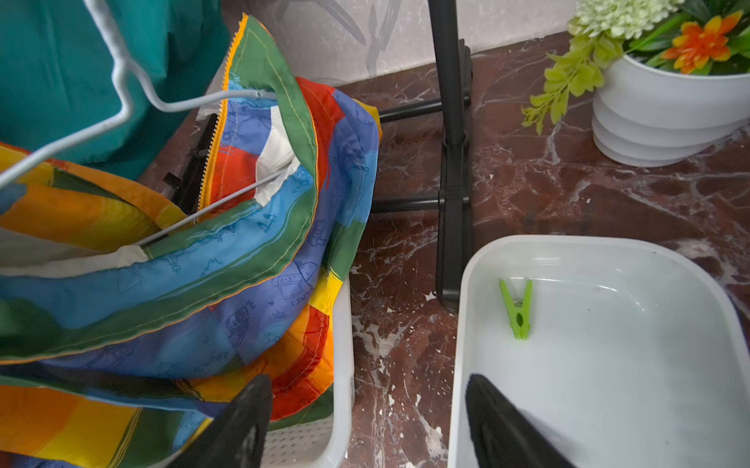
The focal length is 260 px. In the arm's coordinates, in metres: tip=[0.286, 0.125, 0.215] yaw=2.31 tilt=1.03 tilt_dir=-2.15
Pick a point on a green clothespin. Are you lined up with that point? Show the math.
Green clothespin: at (516, 312)
Going straight down, the gripper lands at: (447, 393)
Gap right in the picture ≈ 0.077 m
Gap up in the picture ≈ 0.064 m
Picture right, in the arm's axes = (cos(yaw), sin(yaw)) = (cos(2.31), sin(2.31)) = (-0.674, 0.739)
Picture up, in the arm's axes = (-sin(yaw), cos(yaw)) = (-0.739, -0.674)
Move = gap right × picture right + gap up × picture up = 0.077 × (-0.674, 0.739) + 0.064 × (-0.739, -0.674) = (-0.099, 0.014) m
Target = tip + move = (0.286, 0.125) + (-0.099, 0.014) = (0.187, 0.139) m
Distance to move = √((-0.099)² + 0.014²) = 0.100 m
Lined up (within 0.02 m)? 0.100 ≥ 0.02, so no
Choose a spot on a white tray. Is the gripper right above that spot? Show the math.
White tray: at (626, 376)
Going straight down, the gripper lands at: (447, 393)
Gap right in the picture ≈ 0.147 m
Gap up in the picture ≈ 0.013 m
Picture right, in the arm's axes = (cos(yaw), sin(yaw)) = (cos(2.31), sin(2.31)) = (-0.674, 0.739)
Picture up, in the arm's axes = (-sin(yaw), cos(yaw)) = (-0.739, -0.674)
Move = gap right × picture right + gap up × picture up = 0.147 × (-0.674, 0.739) + 0.013 × (-0.739, -0.674) = (-0.109, 0.100) m
Target = tip + move = (0.286, 0.125) + (-0.109, 0.100) = (0.177, 0.225) m
Distance to move = √((-0.109)² + 0.100²) = 0.148 m
Lined up (within 0.02 m)? 0.148 ≥ 0.02, so no
